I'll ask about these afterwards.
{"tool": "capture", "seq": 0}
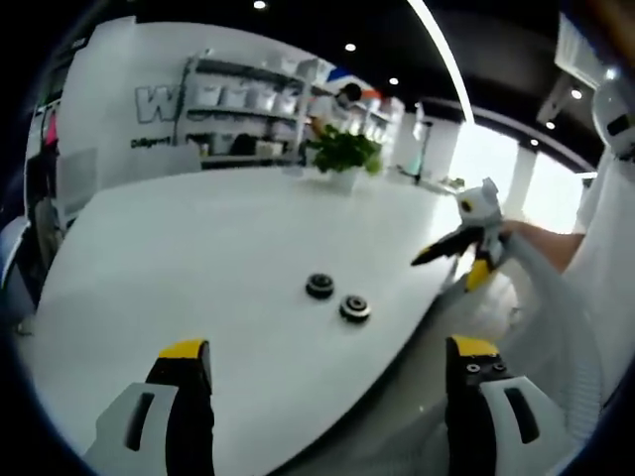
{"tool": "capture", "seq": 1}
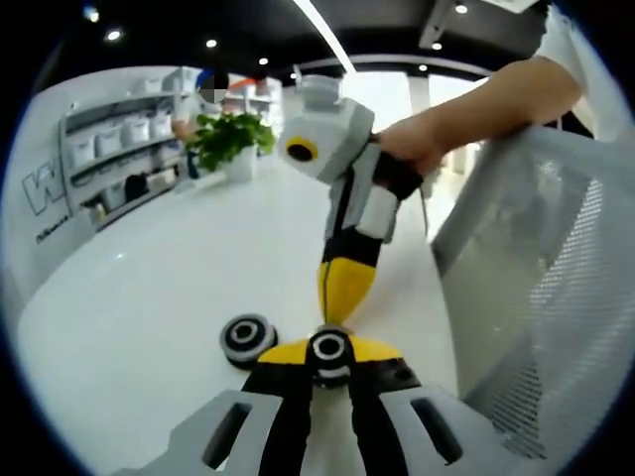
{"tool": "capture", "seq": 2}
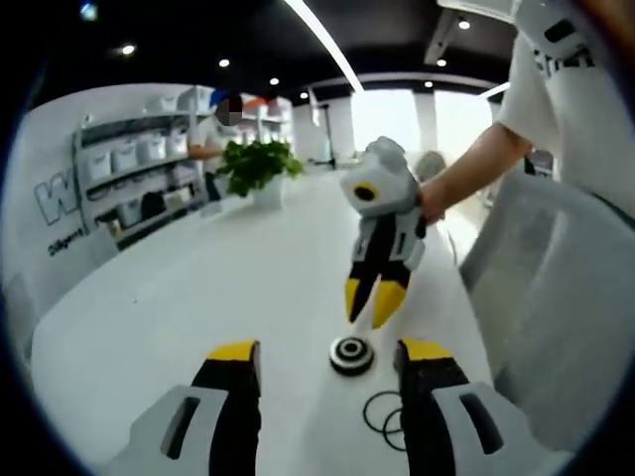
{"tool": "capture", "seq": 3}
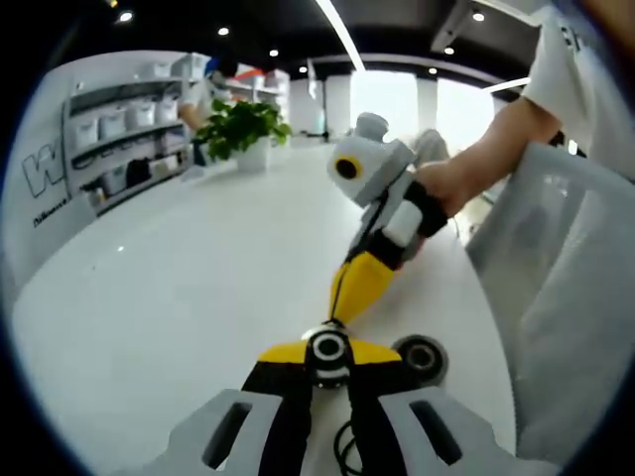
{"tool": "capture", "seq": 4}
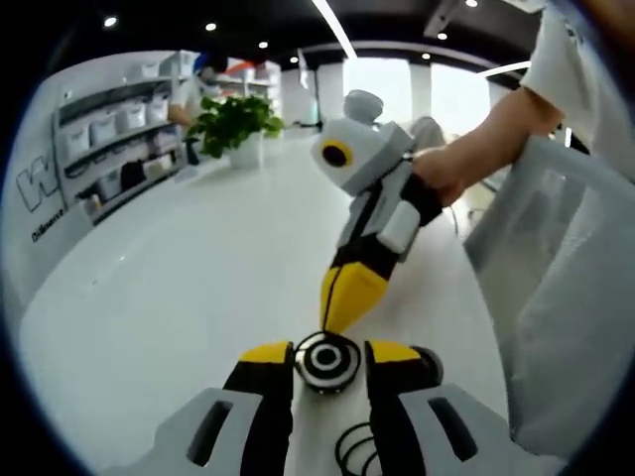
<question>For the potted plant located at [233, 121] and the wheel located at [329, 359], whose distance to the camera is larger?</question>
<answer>the potted plant</answer>
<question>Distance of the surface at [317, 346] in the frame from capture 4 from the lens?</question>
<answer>5.1 in</answer>
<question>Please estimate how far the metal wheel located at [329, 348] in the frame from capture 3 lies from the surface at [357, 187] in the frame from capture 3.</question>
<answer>5.8 in</answer>
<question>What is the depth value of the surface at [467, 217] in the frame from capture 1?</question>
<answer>8.3 in</answer>
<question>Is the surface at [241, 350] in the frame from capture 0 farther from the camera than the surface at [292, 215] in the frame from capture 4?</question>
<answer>no</answer>
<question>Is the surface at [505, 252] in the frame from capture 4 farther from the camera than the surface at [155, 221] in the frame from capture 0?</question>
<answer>no</answer>
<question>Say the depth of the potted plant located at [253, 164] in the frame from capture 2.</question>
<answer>28.5 in</answer>
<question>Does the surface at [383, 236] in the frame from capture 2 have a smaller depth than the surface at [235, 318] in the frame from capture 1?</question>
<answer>no</answer>
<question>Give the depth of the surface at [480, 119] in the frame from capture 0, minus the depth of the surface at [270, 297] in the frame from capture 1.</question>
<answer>123.3 in</answer>
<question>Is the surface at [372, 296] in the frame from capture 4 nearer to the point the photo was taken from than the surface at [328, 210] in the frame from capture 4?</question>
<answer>yes</answer>
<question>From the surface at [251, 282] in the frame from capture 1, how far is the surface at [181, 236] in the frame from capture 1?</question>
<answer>9.9 in</answer>
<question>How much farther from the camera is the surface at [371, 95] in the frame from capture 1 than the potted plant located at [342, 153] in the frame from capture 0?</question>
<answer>123.9 in</answer>
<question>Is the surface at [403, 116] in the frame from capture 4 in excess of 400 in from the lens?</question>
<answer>no</answer>
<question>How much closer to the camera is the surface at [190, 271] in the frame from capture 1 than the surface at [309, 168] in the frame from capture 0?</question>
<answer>48.9 in</answer>
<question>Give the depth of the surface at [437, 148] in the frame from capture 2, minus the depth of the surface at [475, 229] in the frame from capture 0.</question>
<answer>151.9 in</answer>
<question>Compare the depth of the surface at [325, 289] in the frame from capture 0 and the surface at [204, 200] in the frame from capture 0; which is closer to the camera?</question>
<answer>the surface at [325, 289] in the frame from capture 0</answer>
